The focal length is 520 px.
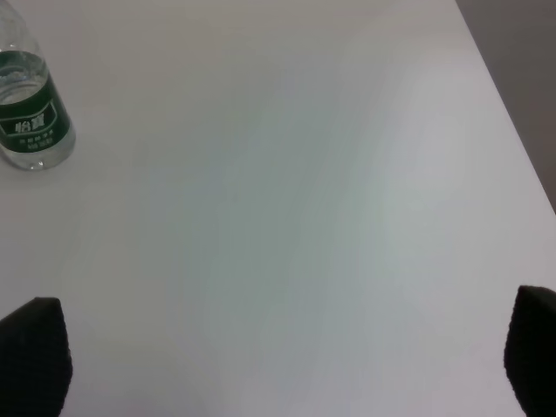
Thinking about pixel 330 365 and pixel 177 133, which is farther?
pixel 177 133

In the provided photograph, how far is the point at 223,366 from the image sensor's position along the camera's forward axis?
340mm

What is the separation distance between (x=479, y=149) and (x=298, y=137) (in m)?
0.156

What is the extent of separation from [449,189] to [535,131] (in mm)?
556

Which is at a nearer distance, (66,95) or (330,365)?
(330,365)

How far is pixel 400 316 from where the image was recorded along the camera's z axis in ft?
1.194

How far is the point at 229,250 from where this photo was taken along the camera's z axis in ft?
1.289

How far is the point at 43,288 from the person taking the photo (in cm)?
37.2

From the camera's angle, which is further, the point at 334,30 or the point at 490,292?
the point at 334,30

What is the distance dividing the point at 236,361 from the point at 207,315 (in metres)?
0.039

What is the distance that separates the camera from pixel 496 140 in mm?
466

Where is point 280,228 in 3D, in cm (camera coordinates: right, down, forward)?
(0.2, 1.5, 40.6)

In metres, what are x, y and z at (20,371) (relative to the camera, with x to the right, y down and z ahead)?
(-0.047, 0.030, 0.097)

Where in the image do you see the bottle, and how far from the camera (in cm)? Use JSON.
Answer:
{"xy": [30, 112], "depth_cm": 38.4}

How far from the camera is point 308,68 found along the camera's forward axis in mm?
522

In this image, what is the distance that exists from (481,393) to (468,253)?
105mm

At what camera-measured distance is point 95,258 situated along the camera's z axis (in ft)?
1.271

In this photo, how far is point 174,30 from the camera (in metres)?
0.556
